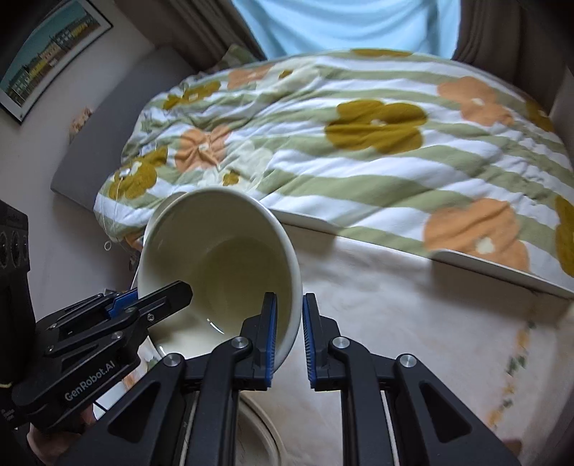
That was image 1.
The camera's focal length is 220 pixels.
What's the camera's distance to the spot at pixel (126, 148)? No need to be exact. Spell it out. seventy-six centimetres
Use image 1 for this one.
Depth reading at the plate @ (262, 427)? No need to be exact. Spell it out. sixteen centimetres
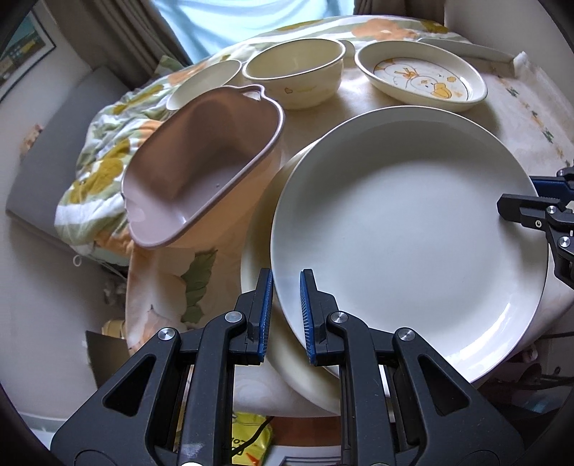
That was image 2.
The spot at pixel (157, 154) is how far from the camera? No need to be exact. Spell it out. twenty centimetres
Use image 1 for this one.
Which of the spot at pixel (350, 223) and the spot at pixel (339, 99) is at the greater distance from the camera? the spot at pixel (339, 99)
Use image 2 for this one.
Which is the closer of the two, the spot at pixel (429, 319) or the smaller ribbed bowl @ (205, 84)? the spot at pixel (429, 319)
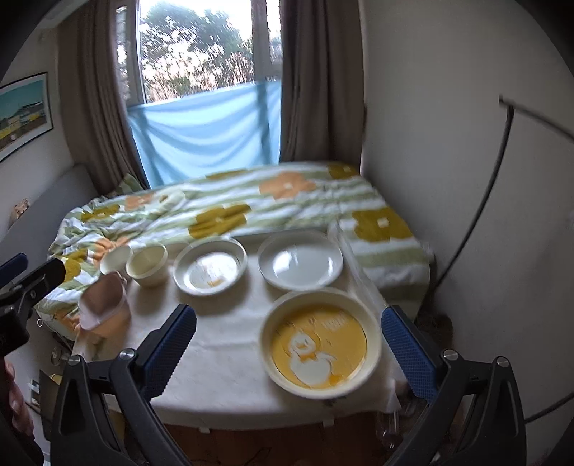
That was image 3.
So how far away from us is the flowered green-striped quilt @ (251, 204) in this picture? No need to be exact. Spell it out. one hundred five centimetres
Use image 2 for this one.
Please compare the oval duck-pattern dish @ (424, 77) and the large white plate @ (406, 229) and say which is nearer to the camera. the large white plate
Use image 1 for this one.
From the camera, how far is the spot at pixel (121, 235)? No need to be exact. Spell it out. sixty-five centimetres
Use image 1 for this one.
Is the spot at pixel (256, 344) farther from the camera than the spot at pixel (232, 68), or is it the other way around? the spot at pixel (232, 68)
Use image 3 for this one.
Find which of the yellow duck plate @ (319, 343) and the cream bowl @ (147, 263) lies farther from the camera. the cream bowl
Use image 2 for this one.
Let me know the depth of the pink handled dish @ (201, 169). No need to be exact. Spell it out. twenty-three centimetres
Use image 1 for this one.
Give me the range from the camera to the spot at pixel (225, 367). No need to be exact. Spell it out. six centimetres
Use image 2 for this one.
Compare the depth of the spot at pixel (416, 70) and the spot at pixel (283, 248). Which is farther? the spot at pixel (416, 70)
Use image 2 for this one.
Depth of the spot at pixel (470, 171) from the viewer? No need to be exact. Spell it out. twelve centimetres
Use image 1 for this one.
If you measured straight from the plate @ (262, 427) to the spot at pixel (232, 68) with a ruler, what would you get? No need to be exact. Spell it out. one hundred forty-three centimetres
